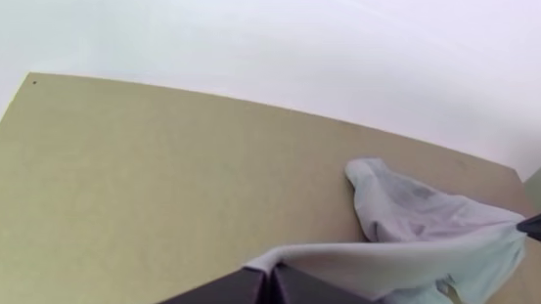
So is point <238, 35> further from the camera than 250 millimetres, would you say? Answer yes or no.
=> yes
From this vantage point, how far off is point <436, 54>? Tell me briefly.
=> Close to 565 millimetres.
I need to know if point <200, 56> is closer than 220 millimetres to the camera. Answer yes or no.
=> no
Would you say point <250, 184> or point <219, 72> is farther from the camera? Tell me briefly.
=> Point <219, 72> is further away.
Where along the depth axis is point <157, 269>, counting from the camera? Tell me briefly.
=> The camera is 346 millimetres from point <157, 269>.
How far away does point <236, 85> sit from the point where this was shot? Tell me briefly.
=> About 576 millimetres.
Give me the direct distance from point <157, 269> to point <250, 184>. Tell me briefly.
=> approx 179 millimetres
